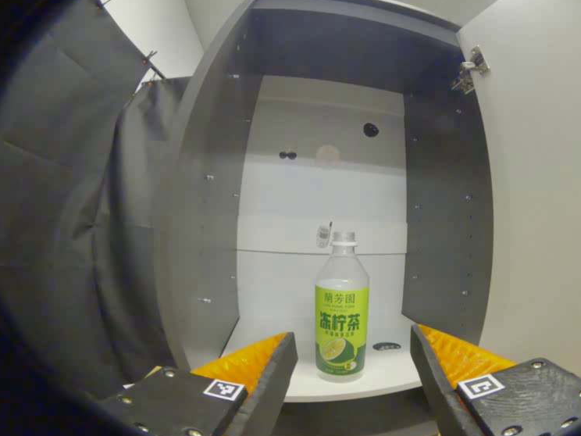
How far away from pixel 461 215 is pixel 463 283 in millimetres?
124

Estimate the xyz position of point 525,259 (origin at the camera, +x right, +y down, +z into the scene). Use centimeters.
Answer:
(25.2, 6.1, 18.0)

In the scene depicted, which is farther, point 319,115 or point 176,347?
point 319,115

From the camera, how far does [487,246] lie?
254 millimetres

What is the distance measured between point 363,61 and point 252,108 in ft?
0.892

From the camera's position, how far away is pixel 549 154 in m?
0.144

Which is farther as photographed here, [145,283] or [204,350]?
[145,283]

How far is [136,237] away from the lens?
84.0cm

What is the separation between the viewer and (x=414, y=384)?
223mm

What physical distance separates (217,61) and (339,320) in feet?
1.188

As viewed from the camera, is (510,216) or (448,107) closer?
(510,216)

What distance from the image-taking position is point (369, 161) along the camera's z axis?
0.541 meters

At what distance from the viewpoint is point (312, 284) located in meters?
0.510

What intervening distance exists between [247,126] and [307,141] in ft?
0.471

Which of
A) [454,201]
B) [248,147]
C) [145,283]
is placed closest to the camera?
[454,201]

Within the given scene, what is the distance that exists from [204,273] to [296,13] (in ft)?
1.534

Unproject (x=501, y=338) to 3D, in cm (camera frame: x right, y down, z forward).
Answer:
(24.3, 18.2, 19.0)

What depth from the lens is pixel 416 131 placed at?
47.6 centimetres

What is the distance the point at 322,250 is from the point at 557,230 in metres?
0.426

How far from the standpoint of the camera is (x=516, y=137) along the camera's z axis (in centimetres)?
19.2

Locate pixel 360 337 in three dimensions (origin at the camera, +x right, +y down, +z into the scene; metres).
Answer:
(0.073, 0.163, 0.256)

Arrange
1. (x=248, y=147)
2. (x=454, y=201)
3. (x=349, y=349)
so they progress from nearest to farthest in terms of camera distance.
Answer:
(x=349, y=349)
(x=454, y=201)
(x=248, y=147)

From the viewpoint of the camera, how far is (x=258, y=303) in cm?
51.4
